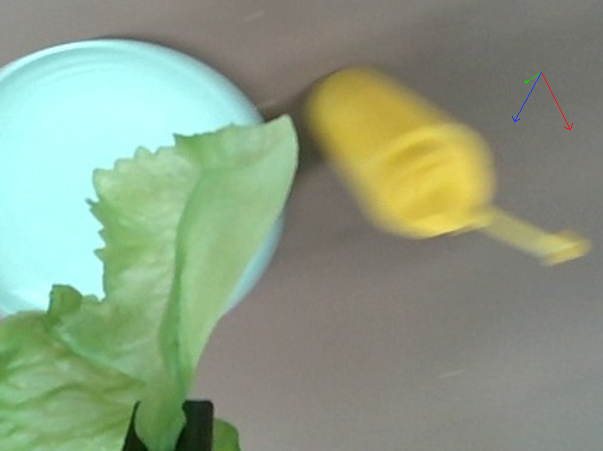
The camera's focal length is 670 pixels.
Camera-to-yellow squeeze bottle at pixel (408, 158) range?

11 inches

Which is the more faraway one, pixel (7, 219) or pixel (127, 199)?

Pixel (7, 219)

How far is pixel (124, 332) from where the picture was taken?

6 inches

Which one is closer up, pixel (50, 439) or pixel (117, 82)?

Pixel (50, 439)

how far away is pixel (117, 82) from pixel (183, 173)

9 inches

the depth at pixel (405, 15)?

15 inches

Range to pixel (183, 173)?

7 inches

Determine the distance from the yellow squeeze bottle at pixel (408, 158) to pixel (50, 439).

7 inches

